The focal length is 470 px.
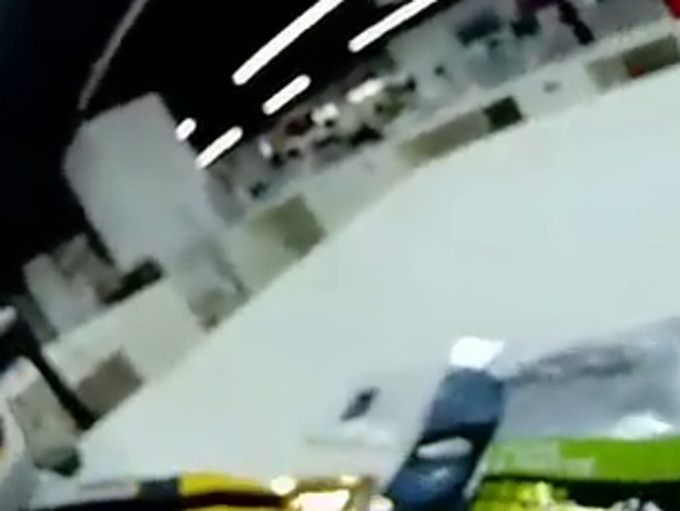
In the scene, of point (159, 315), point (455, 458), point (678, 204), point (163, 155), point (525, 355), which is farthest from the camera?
point (163, 155)

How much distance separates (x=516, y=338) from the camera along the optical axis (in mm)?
227

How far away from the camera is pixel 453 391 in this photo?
212 mm

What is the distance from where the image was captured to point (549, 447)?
0.144 meters

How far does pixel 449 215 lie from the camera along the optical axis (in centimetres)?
52.7

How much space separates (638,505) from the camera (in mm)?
102

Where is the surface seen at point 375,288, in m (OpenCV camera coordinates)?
(0.032, 0.030, 0.423)

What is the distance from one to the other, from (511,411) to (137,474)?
274mm

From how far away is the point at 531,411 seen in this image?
16.6cm

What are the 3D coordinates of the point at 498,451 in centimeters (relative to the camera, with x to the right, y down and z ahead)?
(6.0, 7.0, 15.6)

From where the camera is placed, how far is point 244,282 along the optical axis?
361.5cm

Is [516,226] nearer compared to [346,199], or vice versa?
[516,226]

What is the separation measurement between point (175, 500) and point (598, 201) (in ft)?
1.138

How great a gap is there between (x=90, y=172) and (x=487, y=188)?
4.372 m

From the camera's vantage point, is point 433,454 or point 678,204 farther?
point 678,204

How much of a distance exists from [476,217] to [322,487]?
332mm

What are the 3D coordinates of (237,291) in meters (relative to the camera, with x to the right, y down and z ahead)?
(-0.795, 0.272, 3.616)

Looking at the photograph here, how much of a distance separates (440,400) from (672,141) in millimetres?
348

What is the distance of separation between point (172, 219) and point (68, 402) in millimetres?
3638

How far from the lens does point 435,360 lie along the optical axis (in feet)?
0.823

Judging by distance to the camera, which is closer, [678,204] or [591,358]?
[591,358]

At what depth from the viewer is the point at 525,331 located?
0.228 metres

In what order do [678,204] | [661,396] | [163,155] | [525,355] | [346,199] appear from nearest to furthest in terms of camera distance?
[661,396] → [525,355] → [678,204] → [346,199] → [163,155]
